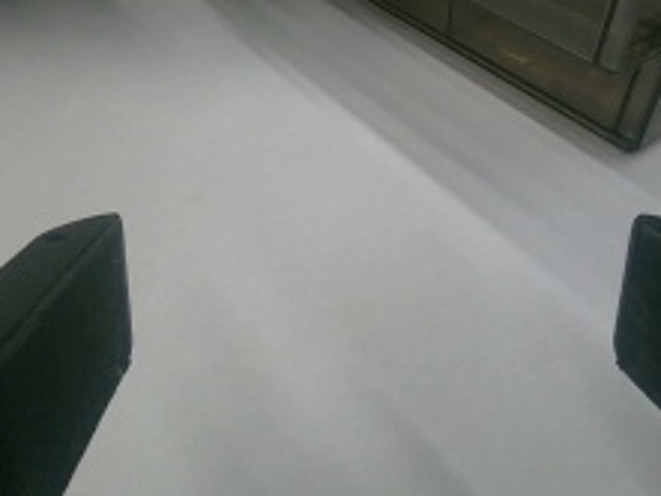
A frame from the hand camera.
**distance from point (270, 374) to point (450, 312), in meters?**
approximately 0.046 m

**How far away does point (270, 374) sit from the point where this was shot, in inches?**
approximately 5.9 in

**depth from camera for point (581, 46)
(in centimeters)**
approximately 19.2 cm

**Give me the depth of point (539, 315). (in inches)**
approximately 6.3 in

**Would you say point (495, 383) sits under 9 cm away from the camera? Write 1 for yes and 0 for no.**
0

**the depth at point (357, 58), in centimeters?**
approximately 23.7 cm

